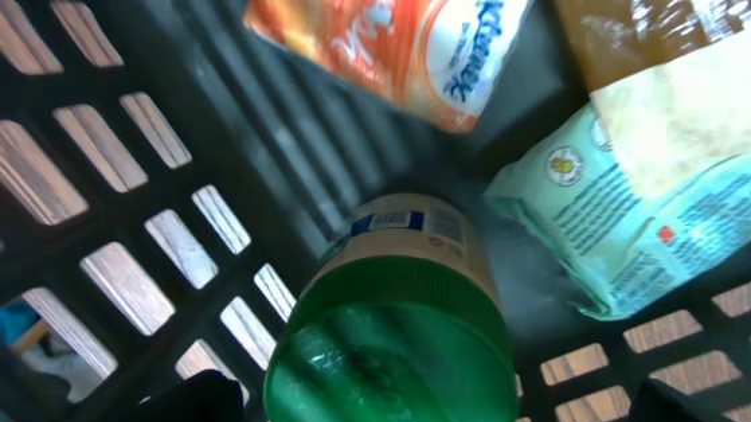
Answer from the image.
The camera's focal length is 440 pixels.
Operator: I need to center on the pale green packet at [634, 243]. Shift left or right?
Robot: Right
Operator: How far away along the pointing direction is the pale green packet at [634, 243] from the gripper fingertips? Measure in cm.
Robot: 6.4 centimetres
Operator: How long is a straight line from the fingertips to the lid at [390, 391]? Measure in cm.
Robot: 0.9 centimetres
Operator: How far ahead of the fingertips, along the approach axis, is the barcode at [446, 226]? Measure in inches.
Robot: 2.1 inches
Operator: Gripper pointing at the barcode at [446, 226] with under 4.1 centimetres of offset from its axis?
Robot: Yes
